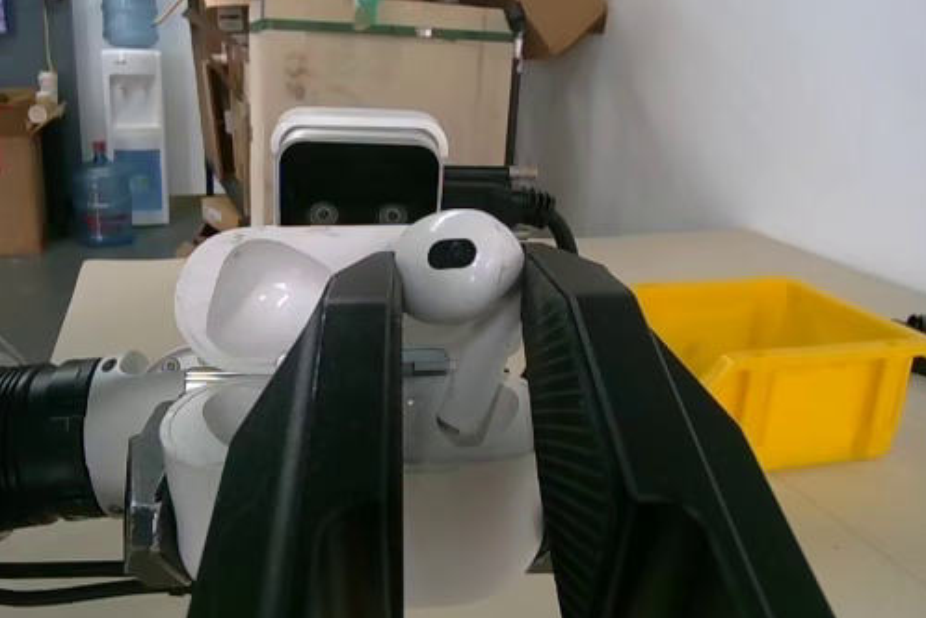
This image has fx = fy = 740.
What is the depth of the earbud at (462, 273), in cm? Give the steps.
Actual size ≈ 1.5 cm
Opposite edges: (450, 211), (472, 319)
Size in the image = √((472 − 450)² + (319 − 211)²) = 110 px
Depth = focal length × actual size ÷ size in the image = 740 × 1.5 ÷ 110 = 10.1 cm
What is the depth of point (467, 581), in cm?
10.7
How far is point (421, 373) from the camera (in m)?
0.099
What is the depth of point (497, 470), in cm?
10.2
